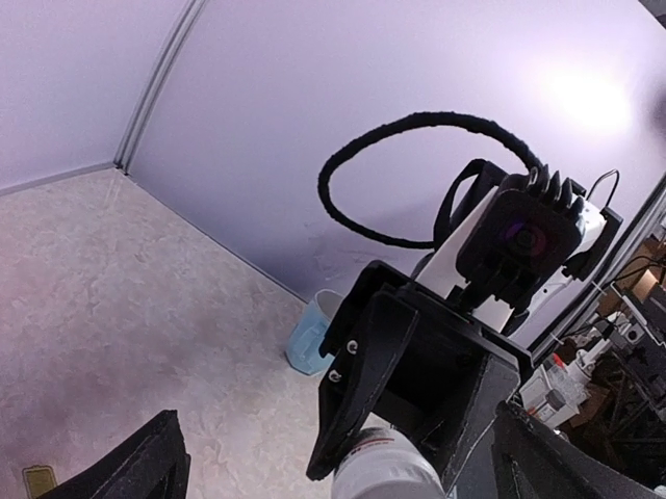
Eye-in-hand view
Give me the depth of the spot at pixel (487, 371). Use centimetres.
=> 13.7
What's the range from the camera to the spot at pixel (458, 160) (centimetres)?
=> 63.3
Estimate the camera's range to the spot at pixel (76, 464). Use centimetres.
=> 23.1
Camera-to-spot at pixel (630, 272) range (centimetres)?
=> 60.9
From where this photo was taken, how far away is the spot at pixel (434, 48) (centimetres)?
=> 57.5
Taking depth into account, what's the distance between the spot at pixel (76, 464) and the spot at pixel (248, 185) (centimetres)?
=> 58.9
